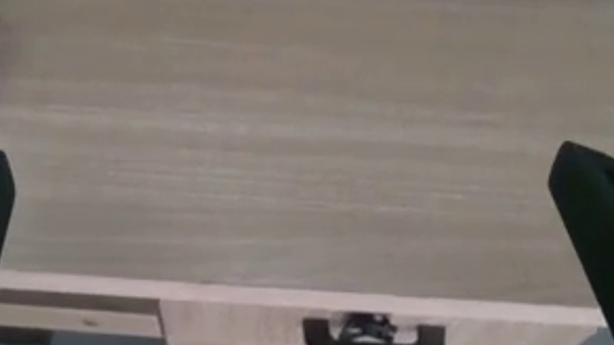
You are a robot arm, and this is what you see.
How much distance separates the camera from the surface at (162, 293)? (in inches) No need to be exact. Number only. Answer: 17
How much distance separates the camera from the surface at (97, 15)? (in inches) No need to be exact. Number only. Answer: 22
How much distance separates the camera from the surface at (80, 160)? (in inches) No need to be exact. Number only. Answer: 19
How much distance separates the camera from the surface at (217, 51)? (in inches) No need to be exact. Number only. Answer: 22
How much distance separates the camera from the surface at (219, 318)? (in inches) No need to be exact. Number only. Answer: 21
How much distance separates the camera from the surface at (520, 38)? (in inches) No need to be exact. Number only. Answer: 23
